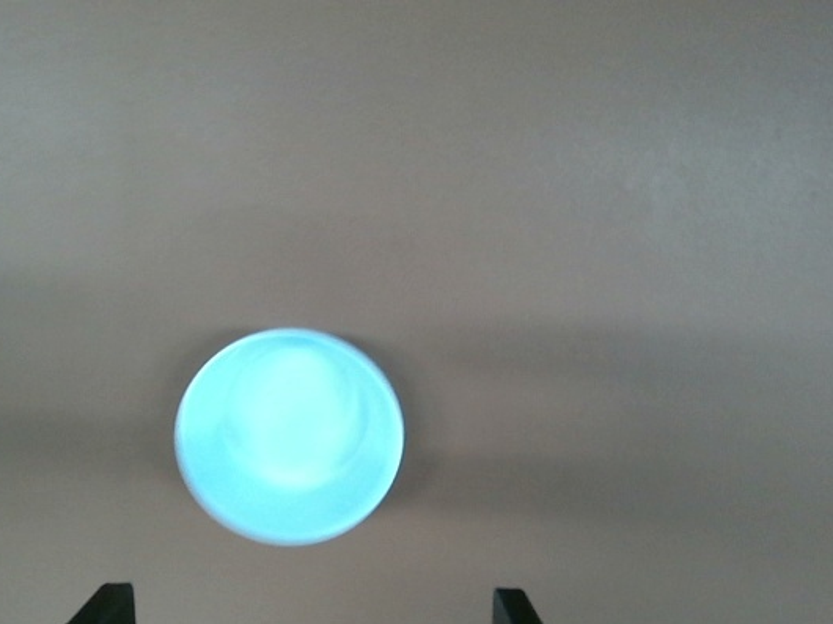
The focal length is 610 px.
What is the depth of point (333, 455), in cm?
37.0
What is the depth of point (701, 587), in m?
0.402
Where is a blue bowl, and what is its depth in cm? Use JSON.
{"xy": [289, 425], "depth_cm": 36.5}
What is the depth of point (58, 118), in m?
0.321
